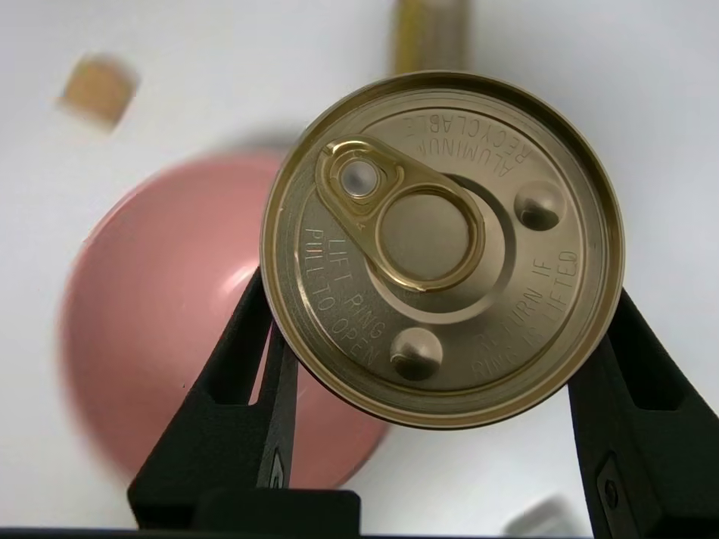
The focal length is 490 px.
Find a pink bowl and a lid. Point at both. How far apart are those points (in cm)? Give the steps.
Pink bowl: at (168, 256), depth ≈ 23.9 cm
Lid: at (443, 239), depth ≈ 9.4 cm
Difference in the image plane ≈ 11.6 cm
Depth difference = 23.9 - 9.4 = 14.5 cm
Straight-line distance = √(difference in the image plane² + depth difference²) = √(11.6² + 14.5²) = 18.6 cm
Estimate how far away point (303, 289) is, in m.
0.095
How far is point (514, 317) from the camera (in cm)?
9.2
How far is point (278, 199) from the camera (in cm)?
9.8
